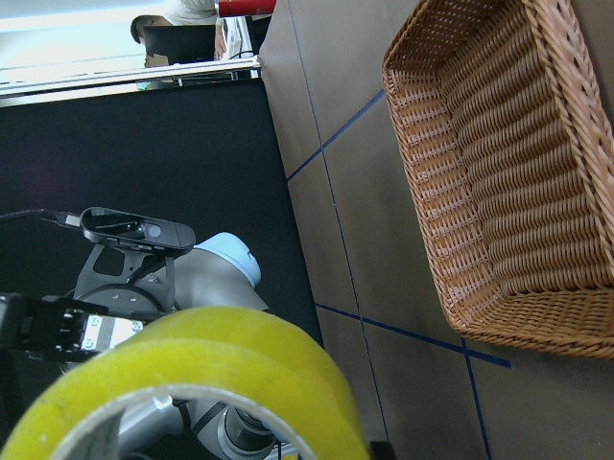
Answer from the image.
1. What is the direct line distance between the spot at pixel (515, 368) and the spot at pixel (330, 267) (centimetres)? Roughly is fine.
Just about 67 cm.
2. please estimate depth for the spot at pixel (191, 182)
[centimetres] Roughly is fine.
About 137 cm from the camera.
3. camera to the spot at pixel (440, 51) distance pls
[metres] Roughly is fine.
Around 0.50 m.
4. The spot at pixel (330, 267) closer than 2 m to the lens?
yep
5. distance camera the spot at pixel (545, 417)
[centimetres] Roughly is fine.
The depth is 49 cm.
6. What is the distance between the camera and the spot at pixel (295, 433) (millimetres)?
Roughly 112 mm.
